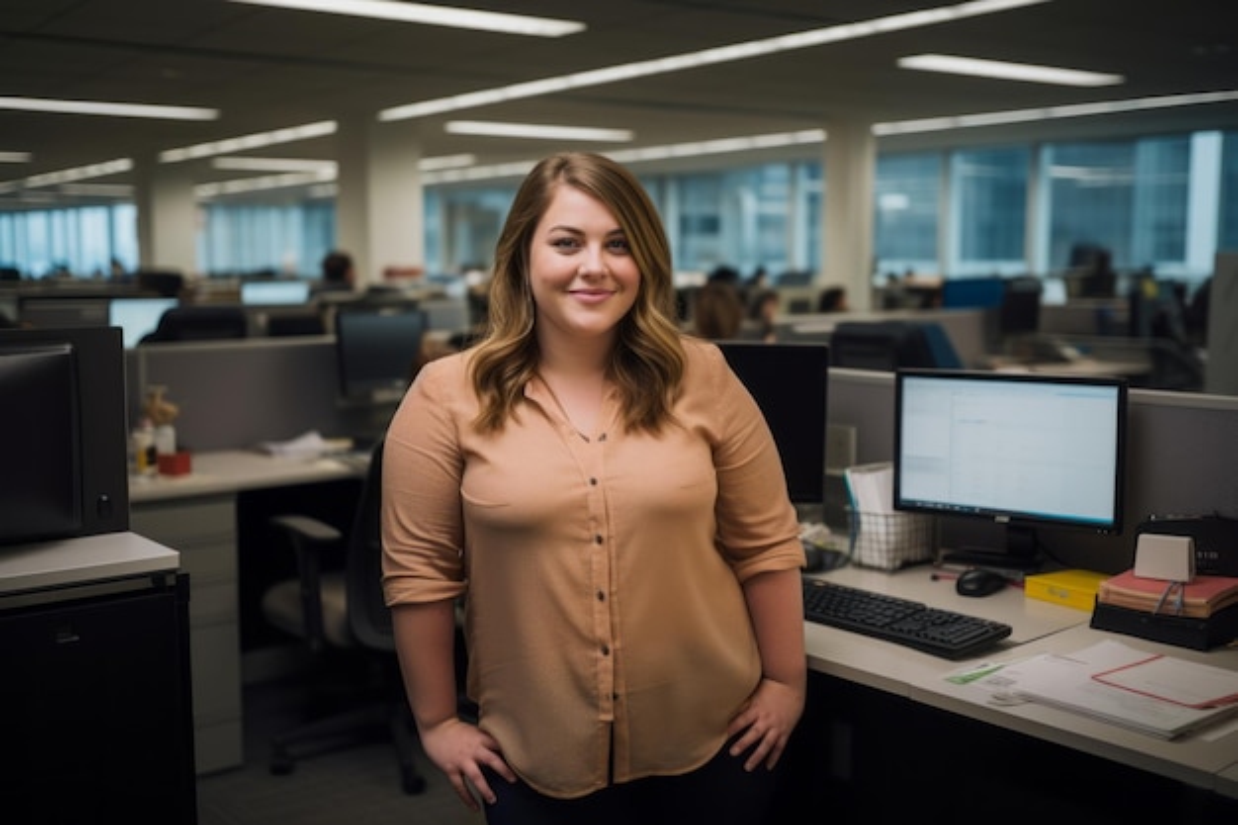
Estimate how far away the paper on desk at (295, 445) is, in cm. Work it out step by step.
Opposite edges: (263, 451), (323, 437)
Actual span ≈ 19.2 cm
Apparent span = √((323 - 263)² + (451 - 437)²) = 62 px
Focal length ≈ 1240 px
Distance = focal length × actual span / apparent span = 1240 × 19.2 / 62 = 384.0 cm
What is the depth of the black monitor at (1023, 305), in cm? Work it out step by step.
Opposite edges: (1021, 276), (1021, 333)
Actual span ≈ 31.6 cm
Apparent span = 333 - 276 = 57 px
Distance = focal length × actual span / apparent span = 1240 × 31.6 / 57 = 687.4 cm
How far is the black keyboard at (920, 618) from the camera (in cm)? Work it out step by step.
Opposite edges: (802, 590), (1002, 641)
Actual span ≈ 33.5 cm
Apparent span = √((1002 - 802)² + (641 - 590)²) = 206 px
Distance = focal length × actual span / apparent span = 1240 × 33.5 / 206 = 201.7 cm
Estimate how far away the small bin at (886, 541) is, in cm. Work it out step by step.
Opposite edges: (850, 541), (933, 541)
Actual span ≈ 16.6 cm
Apparent span = 933 - 850 = 83 px
Distance = focal length × actual span / apparent span = 1240 × 16.6 / 83 = 248.0 cm
